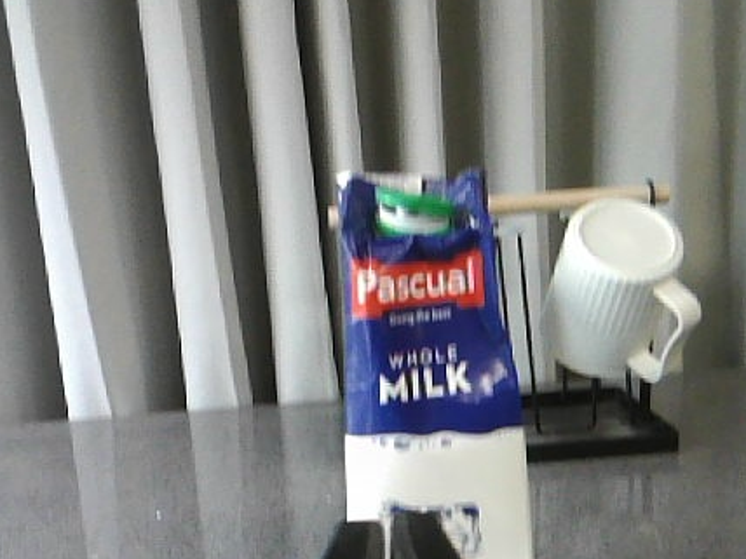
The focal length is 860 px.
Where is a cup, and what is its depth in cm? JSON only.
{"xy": [610, 291], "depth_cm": 54.9}
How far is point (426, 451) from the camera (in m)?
0.319
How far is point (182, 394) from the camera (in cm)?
83.3
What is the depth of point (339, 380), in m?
0.797
